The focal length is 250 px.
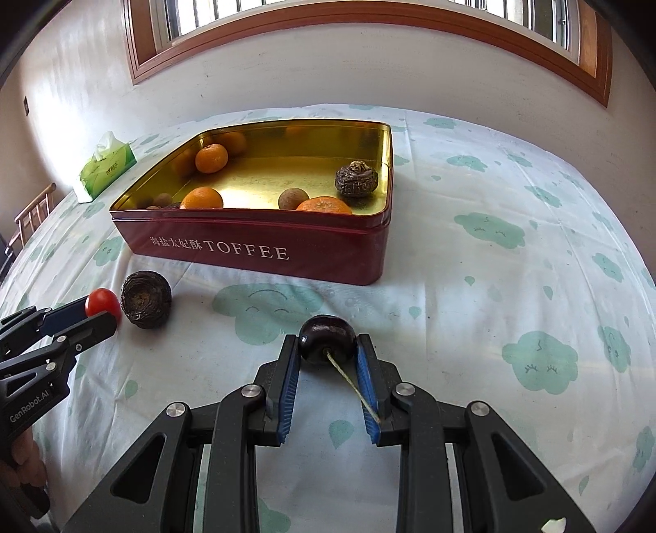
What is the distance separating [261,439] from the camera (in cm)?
6.6

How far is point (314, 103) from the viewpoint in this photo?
1.794ft

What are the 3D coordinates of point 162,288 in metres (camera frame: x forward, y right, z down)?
(0.138, -0.106, 0.006)

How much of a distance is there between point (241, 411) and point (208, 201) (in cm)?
16.8

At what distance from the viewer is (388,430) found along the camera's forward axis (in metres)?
0.065

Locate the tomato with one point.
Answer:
(103, 302)

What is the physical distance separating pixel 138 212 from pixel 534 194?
0.420 m

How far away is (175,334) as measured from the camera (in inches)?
5.39

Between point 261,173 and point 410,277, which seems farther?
point 261,173

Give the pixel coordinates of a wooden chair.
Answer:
(31, 213)

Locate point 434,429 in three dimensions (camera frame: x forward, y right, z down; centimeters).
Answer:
(5.9, 3.1, 4.3)

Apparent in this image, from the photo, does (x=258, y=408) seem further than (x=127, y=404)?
No

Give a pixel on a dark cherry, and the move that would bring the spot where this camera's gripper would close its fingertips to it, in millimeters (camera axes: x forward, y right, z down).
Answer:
(327, 338), offset (-18, -1, -10)

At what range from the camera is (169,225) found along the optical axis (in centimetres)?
14.8

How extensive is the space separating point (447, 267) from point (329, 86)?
593mm

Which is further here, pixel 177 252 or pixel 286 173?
pixel 286 173

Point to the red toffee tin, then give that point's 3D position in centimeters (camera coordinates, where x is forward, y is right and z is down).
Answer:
[254, 250], at (15.0, -4.4, -1.7)

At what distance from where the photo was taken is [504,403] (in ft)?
0.325

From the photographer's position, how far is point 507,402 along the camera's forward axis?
99mm

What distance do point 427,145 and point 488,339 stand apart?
0.288 m

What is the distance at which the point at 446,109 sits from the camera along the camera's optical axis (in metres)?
0.468
